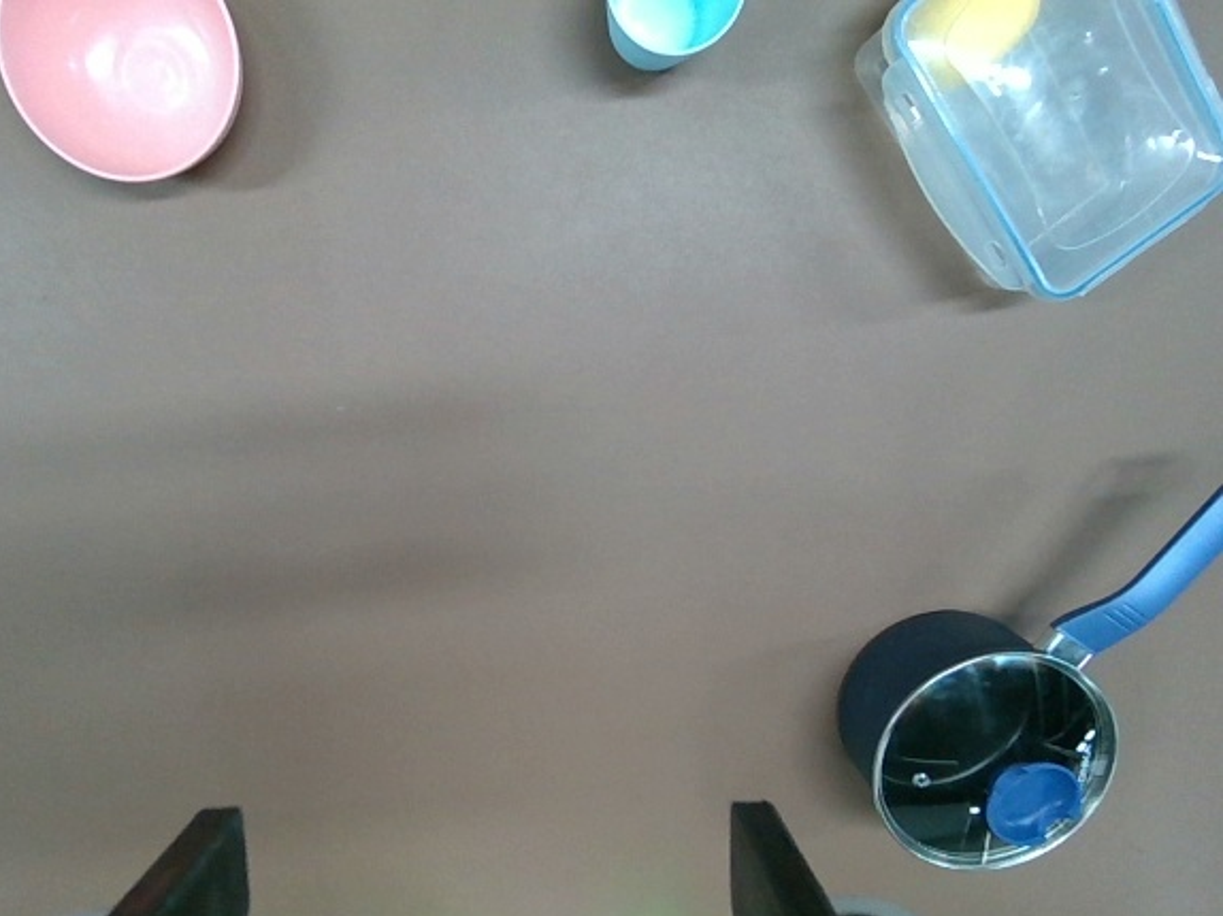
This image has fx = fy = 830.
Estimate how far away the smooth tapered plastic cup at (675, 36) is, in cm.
48.5
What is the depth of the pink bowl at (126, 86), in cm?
46.6
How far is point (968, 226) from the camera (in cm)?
51.1
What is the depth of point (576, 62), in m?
0.518
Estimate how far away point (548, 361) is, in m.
0.568
